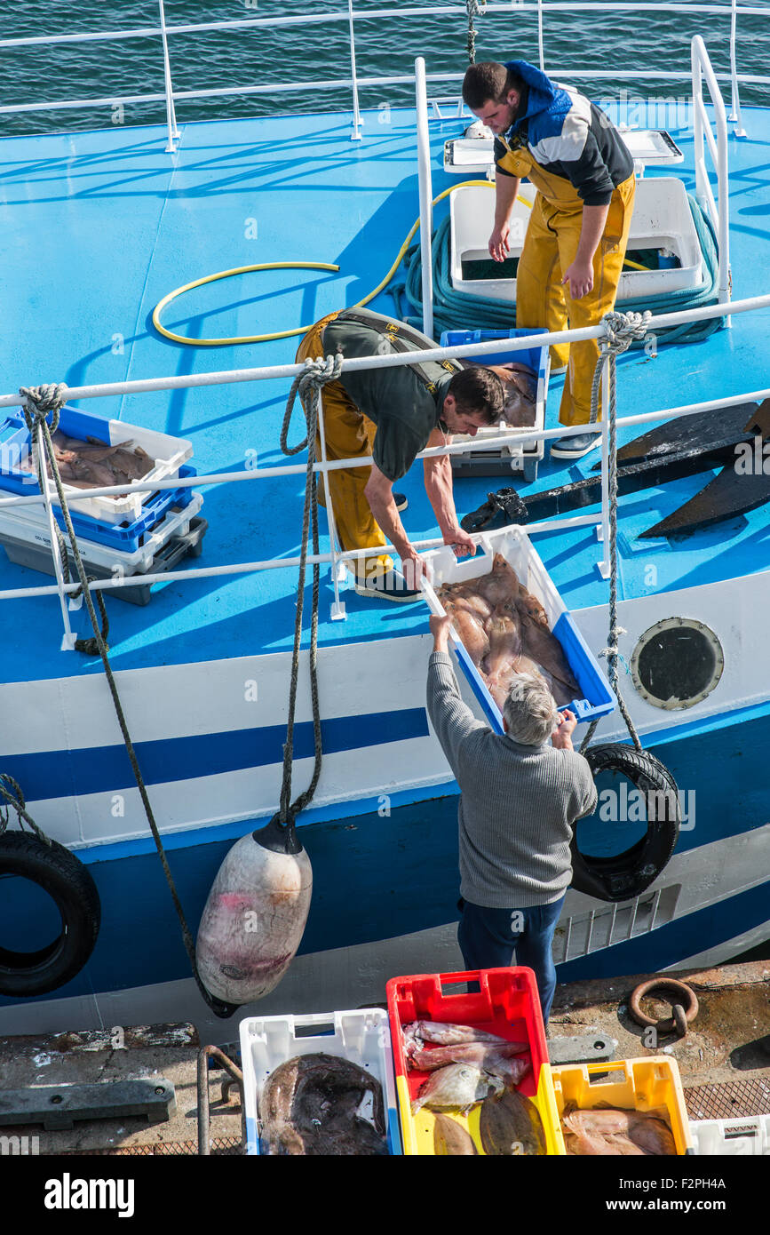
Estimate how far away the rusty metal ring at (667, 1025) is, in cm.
519.9
